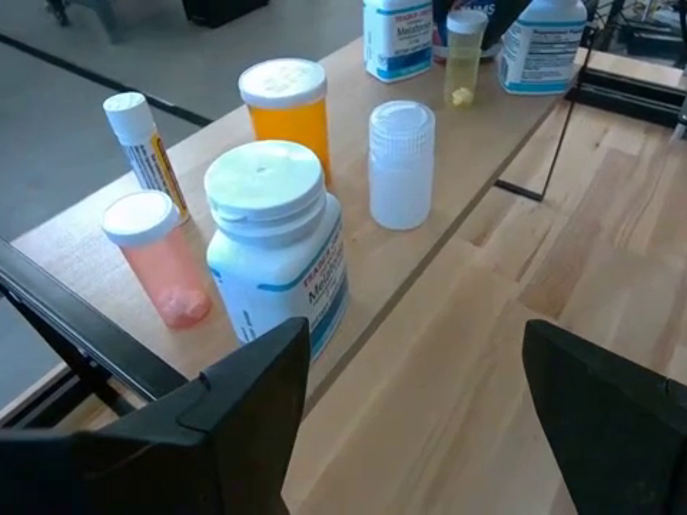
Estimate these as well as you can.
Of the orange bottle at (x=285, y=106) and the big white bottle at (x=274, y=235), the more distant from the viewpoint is the orange bottle.
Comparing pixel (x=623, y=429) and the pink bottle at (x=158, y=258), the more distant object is the pink bottle at (x=158, y=258).
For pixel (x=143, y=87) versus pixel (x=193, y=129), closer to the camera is pixel (x=193, y=129).
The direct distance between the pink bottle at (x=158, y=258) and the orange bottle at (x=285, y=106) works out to 101 mm.
